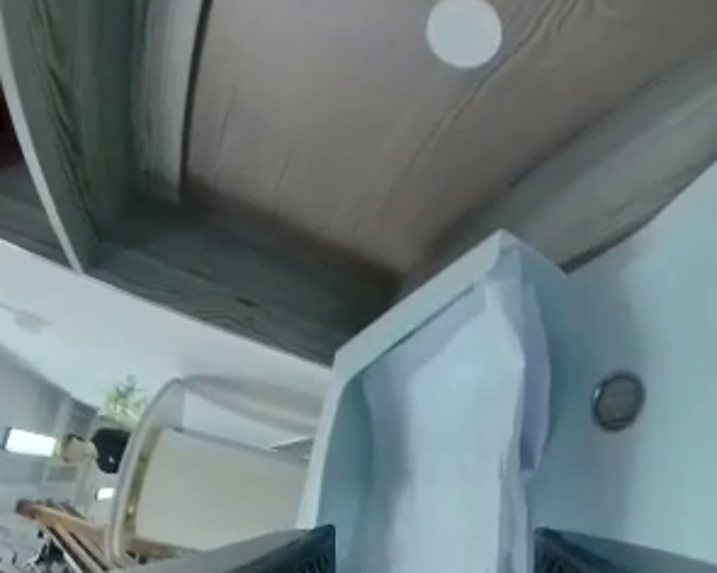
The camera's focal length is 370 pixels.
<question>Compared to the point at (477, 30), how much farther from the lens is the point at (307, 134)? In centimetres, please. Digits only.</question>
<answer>11.2</answer>
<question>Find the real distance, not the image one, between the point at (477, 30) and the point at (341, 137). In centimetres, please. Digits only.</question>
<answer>14.3</answer>
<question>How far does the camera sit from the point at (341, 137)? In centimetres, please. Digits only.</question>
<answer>32.3</answer>
